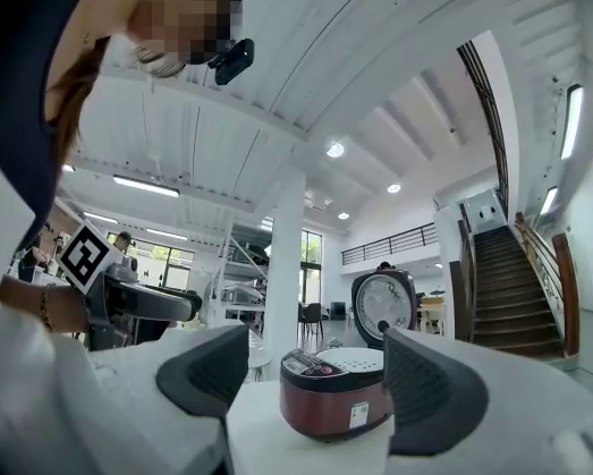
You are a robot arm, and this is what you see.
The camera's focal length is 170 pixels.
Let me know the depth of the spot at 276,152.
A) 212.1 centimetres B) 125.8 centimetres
A
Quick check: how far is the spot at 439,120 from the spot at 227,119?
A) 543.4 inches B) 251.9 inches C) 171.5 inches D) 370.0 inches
B
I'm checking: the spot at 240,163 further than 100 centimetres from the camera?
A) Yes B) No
A
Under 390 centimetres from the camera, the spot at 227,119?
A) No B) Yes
B
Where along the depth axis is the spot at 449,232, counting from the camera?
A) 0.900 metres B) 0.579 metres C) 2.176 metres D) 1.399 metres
C
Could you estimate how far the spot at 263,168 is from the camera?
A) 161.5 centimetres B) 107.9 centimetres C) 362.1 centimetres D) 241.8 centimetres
D
